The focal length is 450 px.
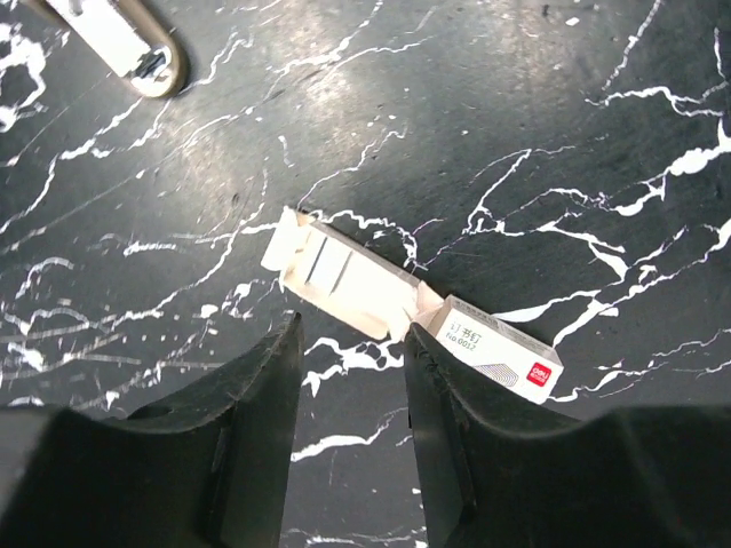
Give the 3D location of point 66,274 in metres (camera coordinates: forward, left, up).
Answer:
(0.219, 0.149, 0.000)

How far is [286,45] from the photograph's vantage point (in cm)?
17.6

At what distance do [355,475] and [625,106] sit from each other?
0.210 metres

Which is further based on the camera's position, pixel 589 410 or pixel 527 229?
pixel 589 410

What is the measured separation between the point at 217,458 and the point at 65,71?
200mm

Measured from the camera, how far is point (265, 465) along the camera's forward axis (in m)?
0.092

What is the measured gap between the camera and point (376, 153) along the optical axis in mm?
185

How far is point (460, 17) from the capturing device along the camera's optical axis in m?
0.166

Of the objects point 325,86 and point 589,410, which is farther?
point 589,410

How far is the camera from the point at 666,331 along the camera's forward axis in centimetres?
19.4

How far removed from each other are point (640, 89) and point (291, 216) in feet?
0.468

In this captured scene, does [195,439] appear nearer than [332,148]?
Yes

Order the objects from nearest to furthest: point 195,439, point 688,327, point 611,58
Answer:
point 195,439 < point 611,58 < point 688,327

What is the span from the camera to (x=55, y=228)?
212 millimetres

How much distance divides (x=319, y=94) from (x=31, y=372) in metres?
0.216

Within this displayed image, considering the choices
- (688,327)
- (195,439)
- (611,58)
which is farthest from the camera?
(688,327)

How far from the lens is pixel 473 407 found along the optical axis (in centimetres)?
7.8

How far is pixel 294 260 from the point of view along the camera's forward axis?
0.190 metres

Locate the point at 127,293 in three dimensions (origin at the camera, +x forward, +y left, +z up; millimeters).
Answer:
(218, 117, -10)

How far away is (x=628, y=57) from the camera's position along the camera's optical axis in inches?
6.47

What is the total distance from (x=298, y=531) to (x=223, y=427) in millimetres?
227

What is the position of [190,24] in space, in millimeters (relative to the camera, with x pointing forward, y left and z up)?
(177, 70, 100)

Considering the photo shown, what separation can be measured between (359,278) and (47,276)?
0.161 meters
